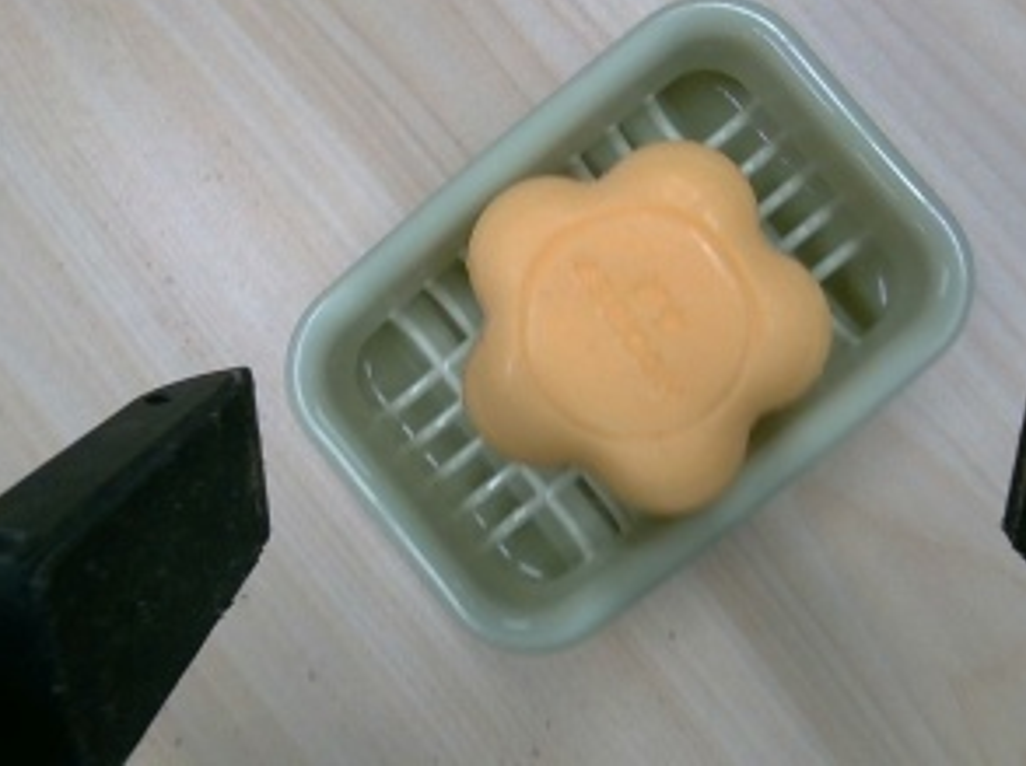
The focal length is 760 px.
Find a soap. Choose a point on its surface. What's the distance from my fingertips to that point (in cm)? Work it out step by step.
Where the fingertips would meet: pixel (626, 390), depth: about 11.2 cm
Soap: pixel (642, 341), depth: about 12.2 cm
Ahead = object depth - fingertip depth = 12.2 - 11.2 = 1.0 cm
Right of the fingertips: about 0.3 cm
Down from the fingertips: about -0.7 cm
Total distance = sqrt(ahead^2 + right^2 + down^2) = sqrt(1.0^2 + 0.3^2 + (-0.7)^2) = 1.3 cm
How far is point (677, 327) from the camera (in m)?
0.122
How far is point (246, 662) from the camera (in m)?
0.184
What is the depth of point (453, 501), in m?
0.161
